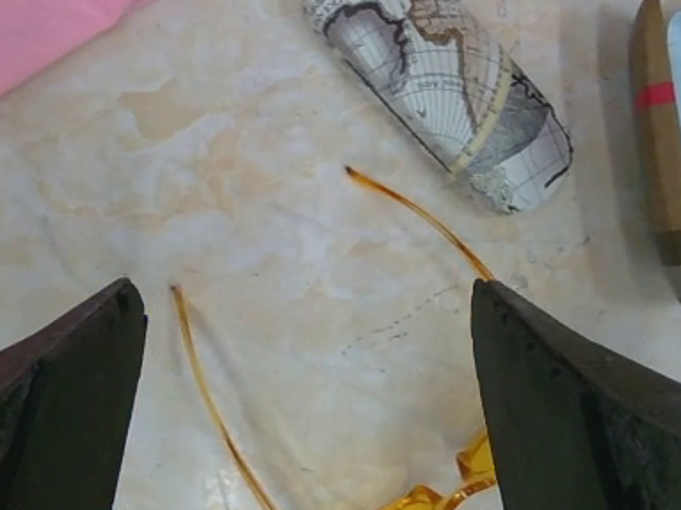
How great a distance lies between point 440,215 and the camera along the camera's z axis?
0.358 metres

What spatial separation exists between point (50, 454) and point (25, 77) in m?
0.267

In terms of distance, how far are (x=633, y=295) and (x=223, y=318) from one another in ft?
0.704

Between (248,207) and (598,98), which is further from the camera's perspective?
(598,98)

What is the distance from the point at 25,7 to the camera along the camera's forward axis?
0.309 m

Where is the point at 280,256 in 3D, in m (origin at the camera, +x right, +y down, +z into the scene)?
(-0.030, 0.001, 0.344)

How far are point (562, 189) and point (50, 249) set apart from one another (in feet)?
0.858

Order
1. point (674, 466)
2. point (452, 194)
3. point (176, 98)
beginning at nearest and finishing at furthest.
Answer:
point (674, 466), point (176, 98), point (452, 194)

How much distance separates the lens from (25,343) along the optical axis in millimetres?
107

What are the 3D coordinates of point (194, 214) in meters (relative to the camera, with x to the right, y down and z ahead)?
(-0.072, -0.020, 0.338)

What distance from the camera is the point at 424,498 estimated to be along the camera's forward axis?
0.331 meters

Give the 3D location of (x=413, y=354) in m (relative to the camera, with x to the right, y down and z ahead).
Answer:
(0.036, 0.049, 0.354)

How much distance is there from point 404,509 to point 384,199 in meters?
0.149

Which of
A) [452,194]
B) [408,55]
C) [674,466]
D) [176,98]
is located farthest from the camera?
[452,194]

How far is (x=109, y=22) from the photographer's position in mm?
322

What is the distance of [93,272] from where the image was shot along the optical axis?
32.9 cm

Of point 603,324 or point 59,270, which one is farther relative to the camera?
point 603,324

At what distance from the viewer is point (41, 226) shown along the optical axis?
325 mm

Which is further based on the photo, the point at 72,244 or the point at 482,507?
the point at 482,507

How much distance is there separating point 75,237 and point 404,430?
0.187 m

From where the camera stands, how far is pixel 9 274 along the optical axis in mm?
322

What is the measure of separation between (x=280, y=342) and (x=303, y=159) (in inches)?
3.60

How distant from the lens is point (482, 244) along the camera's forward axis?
0.362 metres
